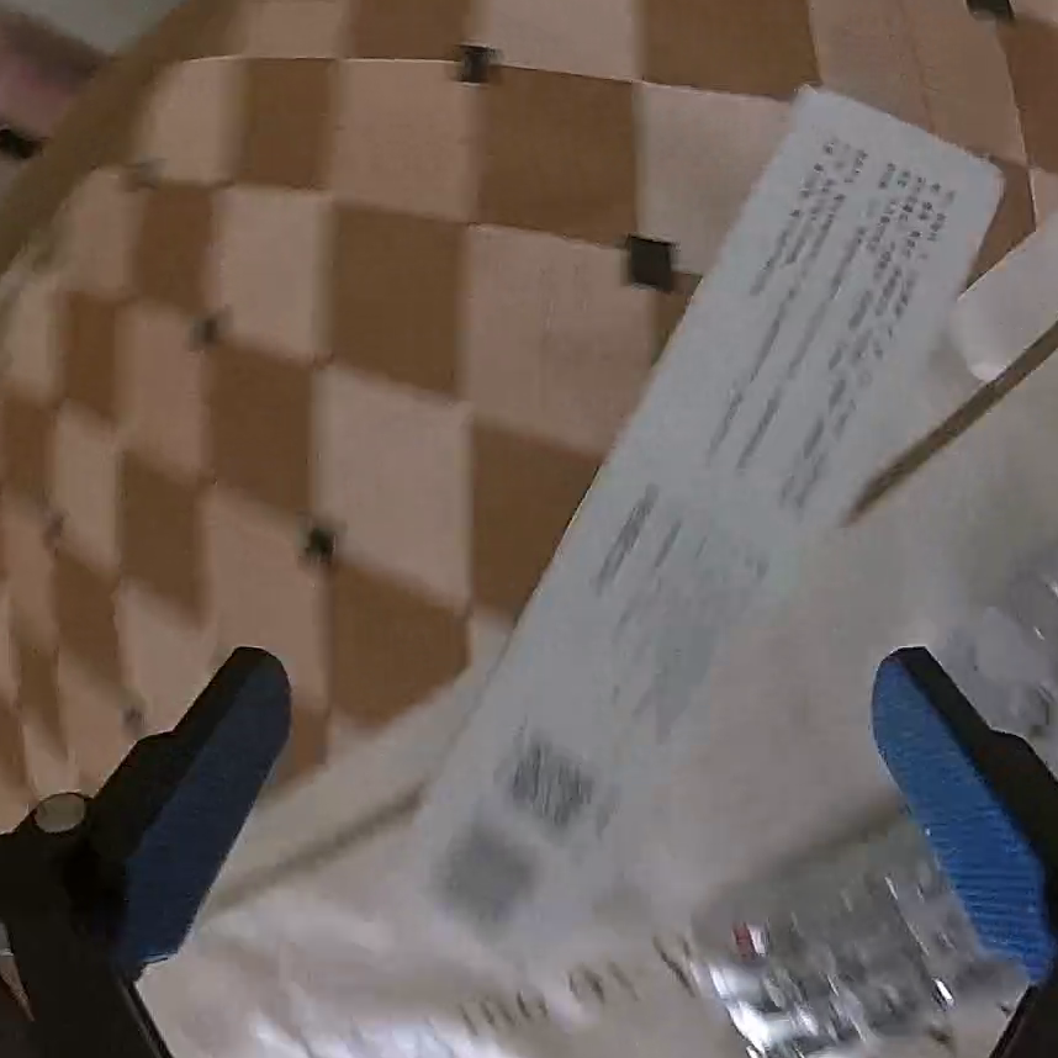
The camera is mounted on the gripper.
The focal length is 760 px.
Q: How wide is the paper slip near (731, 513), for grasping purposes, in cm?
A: Something like 5.3 cm.
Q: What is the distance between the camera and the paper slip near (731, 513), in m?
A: About 0.171 m from the camera.
